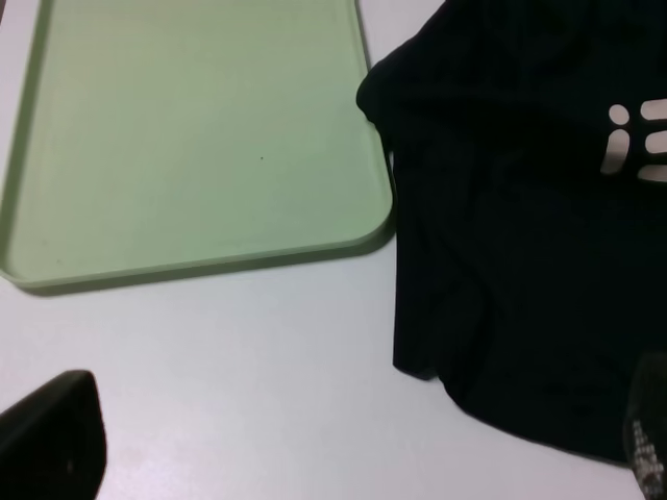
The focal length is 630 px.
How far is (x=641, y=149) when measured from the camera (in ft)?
1.341

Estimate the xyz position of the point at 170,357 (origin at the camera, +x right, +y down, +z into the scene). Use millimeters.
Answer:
(-98, 67, 383)

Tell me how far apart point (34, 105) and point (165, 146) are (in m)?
0.118

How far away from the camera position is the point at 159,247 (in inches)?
16.48

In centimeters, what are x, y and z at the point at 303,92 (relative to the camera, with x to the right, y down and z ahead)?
(-2.2, -11.7, 48.2)

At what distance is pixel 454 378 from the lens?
0.356 m

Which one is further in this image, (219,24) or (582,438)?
(219,24)

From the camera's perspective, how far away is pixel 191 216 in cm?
43.0

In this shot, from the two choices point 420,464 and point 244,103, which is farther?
point 244,103

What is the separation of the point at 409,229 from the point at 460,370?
0.328 feet

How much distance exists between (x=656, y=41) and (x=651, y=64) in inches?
0.93

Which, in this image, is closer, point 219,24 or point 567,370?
point 567,370

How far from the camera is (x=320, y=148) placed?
17.86 inches

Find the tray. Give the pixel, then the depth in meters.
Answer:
[188, 136], 0.466 meters

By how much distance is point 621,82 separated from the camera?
1.426ft

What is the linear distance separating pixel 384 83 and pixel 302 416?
231 millimetres

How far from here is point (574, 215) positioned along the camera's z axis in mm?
408

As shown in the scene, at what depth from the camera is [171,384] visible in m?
0.374
